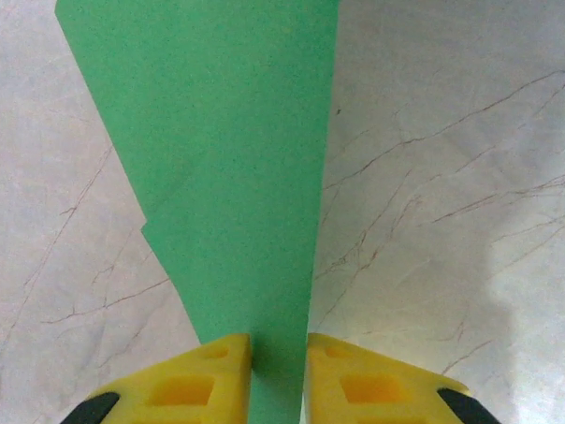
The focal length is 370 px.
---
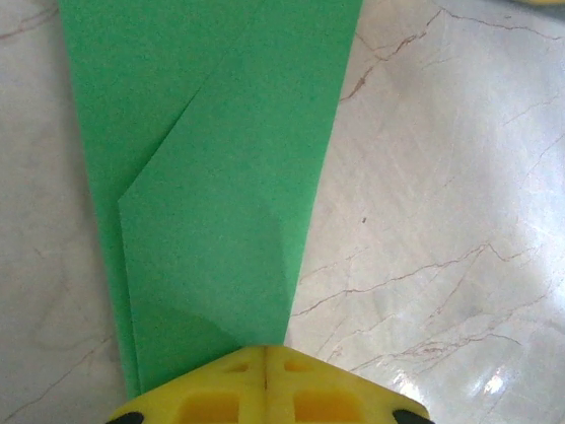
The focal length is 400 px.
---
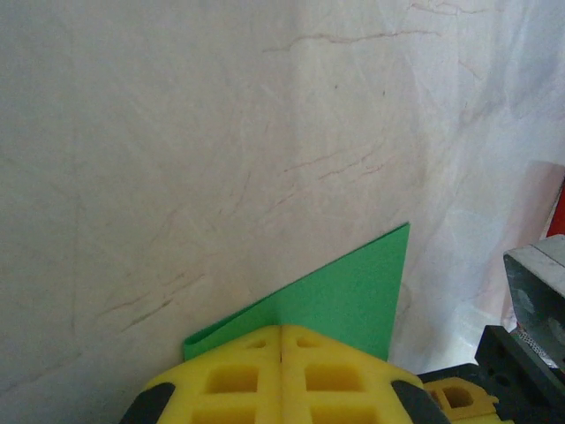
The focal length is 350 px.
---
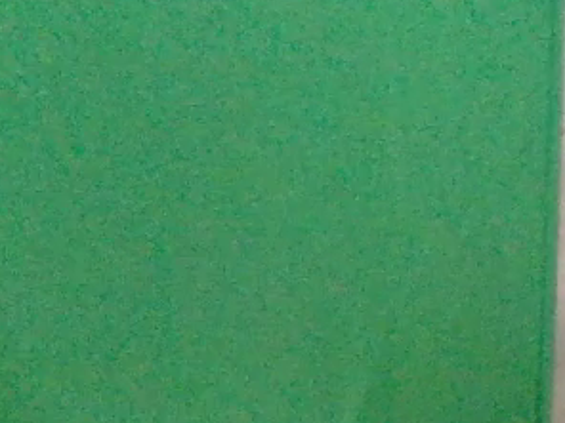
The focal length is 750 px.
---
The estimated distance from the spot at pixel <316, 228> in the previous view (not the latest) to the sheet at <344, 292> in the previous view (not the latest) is 3.1 cm.
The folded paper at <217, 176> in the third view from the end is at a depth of 8.4 cm.
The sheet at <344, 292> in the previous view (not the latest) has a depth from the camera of 11.1 cm.
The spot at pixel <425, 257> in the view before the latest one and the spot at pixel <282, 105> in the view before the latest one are 11.2 cm apart.
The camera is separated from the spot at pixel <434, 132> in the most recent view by 6.1 cm.
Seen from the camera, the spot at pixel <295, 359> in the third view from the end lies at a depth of 8.3 cm.
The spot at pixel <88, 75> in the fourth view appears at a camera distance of 7.7 cm.
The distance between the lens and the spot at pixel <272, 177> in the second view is 9.4 cm.
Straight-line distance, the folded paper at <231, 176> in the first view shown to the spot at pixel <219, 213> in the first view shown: 1.2 cm.
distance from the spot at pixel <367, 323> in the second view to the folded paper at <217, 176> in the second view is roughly 6.5 cm
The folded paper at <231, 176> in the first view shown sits 11.0 cm from the camera.
